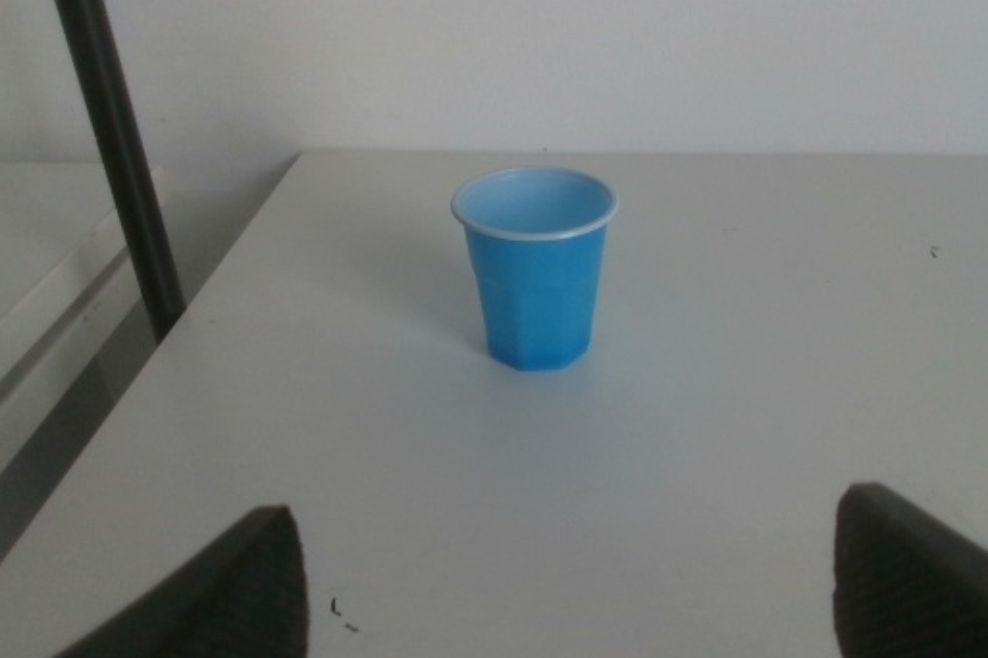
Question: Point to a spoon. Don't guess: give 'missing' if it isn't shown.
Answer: missing

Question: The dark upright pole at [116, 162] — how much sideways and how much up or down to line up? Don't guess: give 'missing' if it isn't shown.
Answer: To face the dark upright pole at [116, 162] head-on, the hand should translate 206 mm to the left and 1 mm up.

